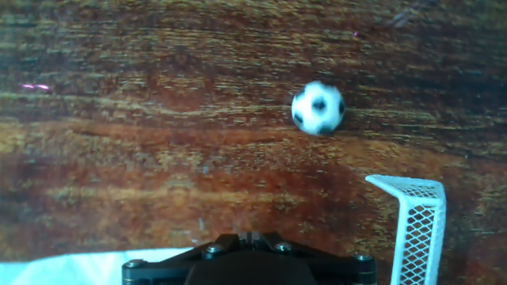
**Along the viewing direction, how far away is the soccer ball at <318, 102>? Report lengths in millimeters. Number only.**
239

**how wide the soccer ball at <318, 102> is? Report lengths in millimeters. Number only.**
36

